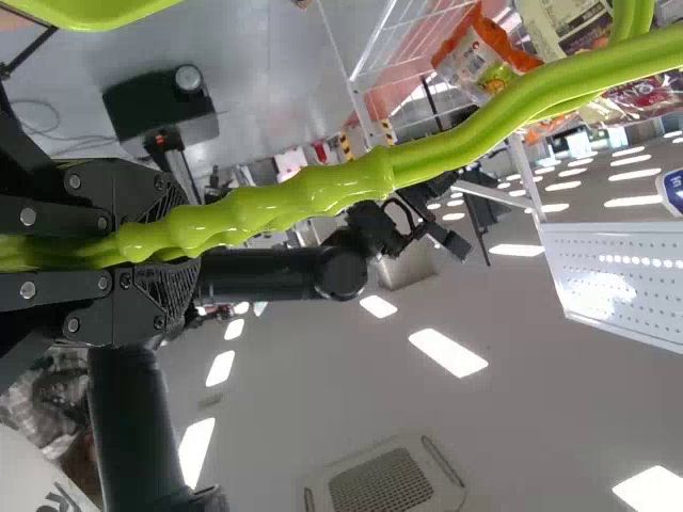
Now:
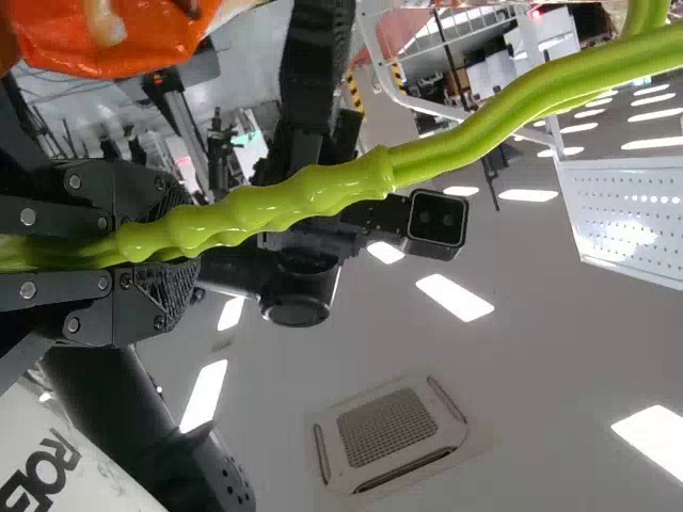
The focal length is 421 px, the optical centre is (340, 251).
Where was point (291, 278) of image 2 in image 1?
moved
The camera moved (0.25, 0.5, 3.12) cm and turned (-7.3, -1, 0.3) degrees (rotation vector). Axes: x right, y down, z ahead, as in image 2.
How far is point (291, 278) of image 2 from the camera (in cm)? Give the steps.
Match in image 1: it moved, so can't triangulate
Estimated depth ~ 36.1 cm
